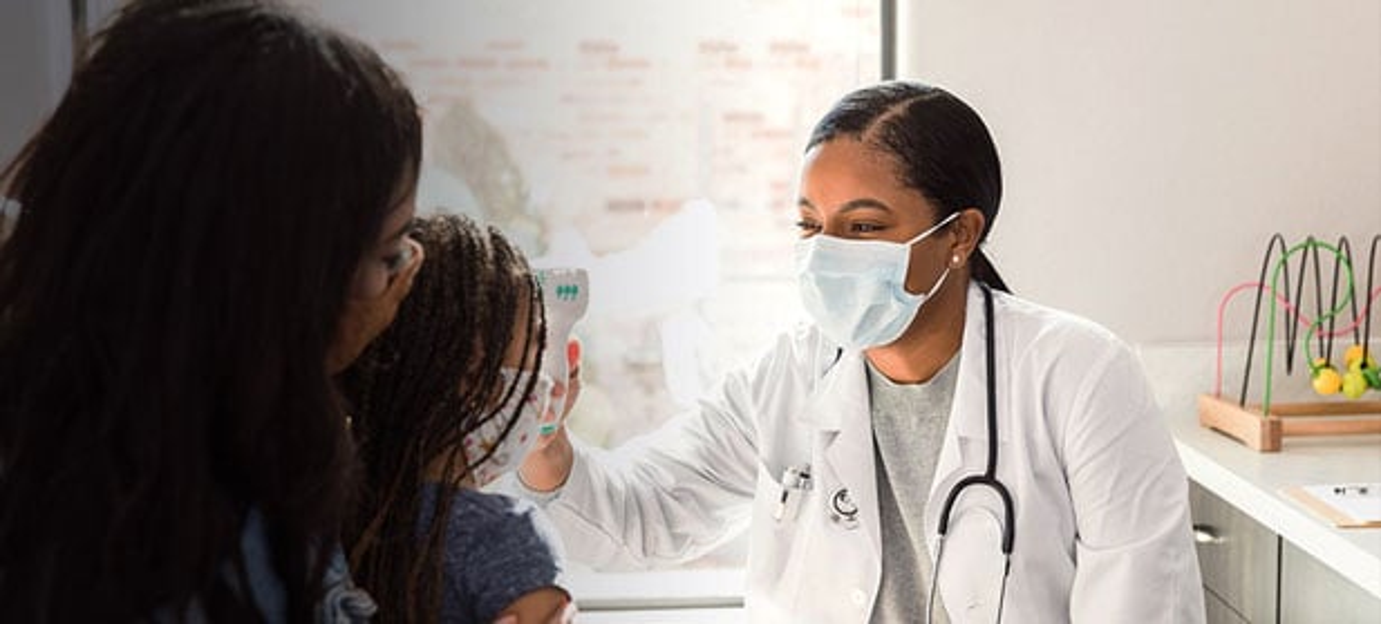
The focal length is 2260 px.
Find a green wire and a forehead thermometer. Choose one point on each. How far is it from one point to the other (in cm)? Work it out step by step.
Green wire: at (1314, 325), depth ≈ 244.8 cm
Forehead thermometer: at (558, 327), depth ≈ 177.0 cm
Difference across the image ≈ 77.9 cm
Depth difference = 244.8 − 177.0 = 67.8 cm
Distance = √(difference across the image² + depth difference²) = √(77.9² + 67.8²) = 103.3 cm
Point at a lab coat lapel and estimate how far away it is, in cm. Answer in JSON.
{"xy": [963, 412], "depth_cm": 189.3}
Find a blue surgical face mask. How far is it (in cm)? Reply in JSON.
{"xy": [860, 287], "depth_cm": 189.5}
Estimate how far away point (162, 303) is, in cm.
121.9
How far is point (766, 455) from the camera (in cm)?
201.7
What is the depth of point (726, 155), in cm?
252.7
